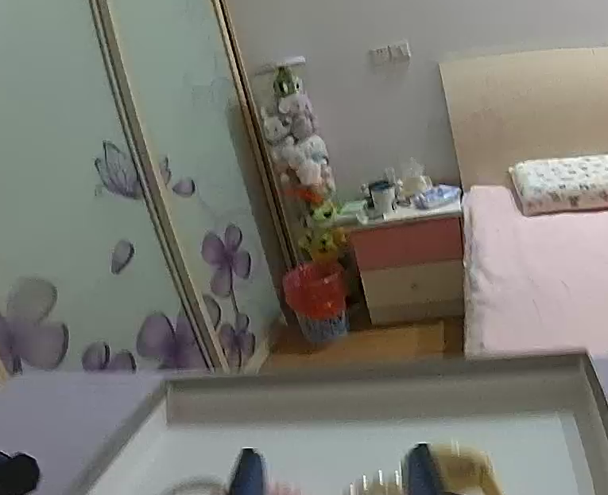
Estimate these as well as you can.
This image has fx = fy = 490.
In camera coordinates, the spot at pixel (395, 344) has a depth of 1.9 metres.
In camera coordinates, the spot at pixel (369, 268) has a depth of 2.0 metres.
In camera coordinates, the spot at pixel (222, 407) has a depth of 0.4 metres.
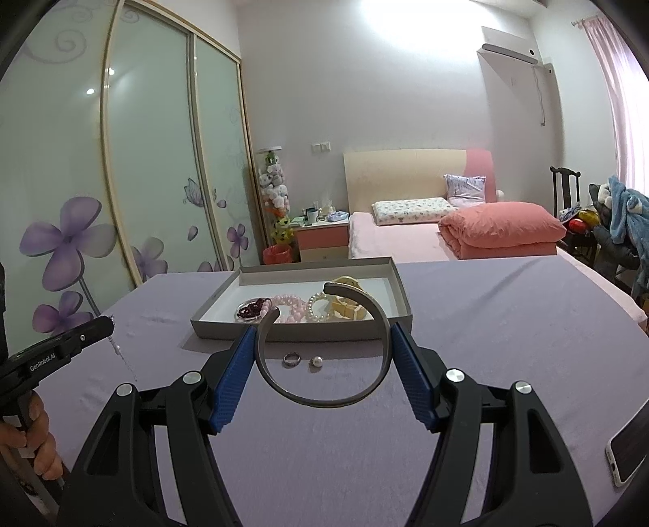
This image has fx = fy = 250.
In camera coordinates, the spot at pixel (296, 106) has a depth of 2.0 metres.
In camera coordinates, the spot at pixel (377, 203) has a depth of 2.1 metres.
In camera coordinates, the spot at pixel (355, 204) has a depth of 2.2 metres.
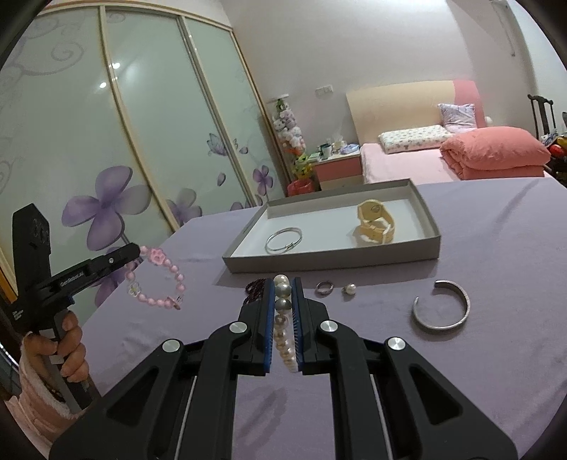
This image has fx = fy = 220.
In camera coordinates, the spot at pixel (291, 268) has a depth of 0.3 metres.
In camera coordinates, the spot at pixel (116, 321) has a depth of 0.3 metres.
In camera coordinates, the spot at pixel (275, 97) has a depth of 2.0 metres.
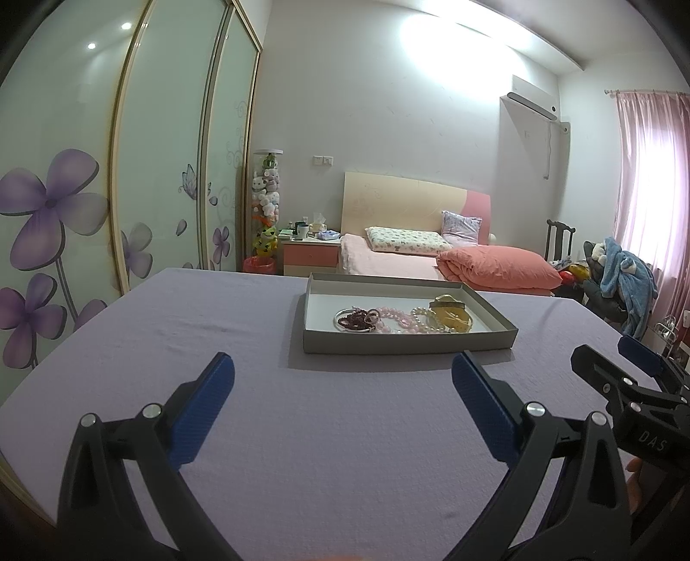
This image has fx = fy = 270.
In camera coordinates, the spot at pixel (247, 83) has a depth of 1.7 metres.
In camera coordinates, the spot at pixel (261, 135) has a depth of 2.0 metres.
In camera coordinates, the spot at pixel (550, 208) has a depth of 2.4 metres.
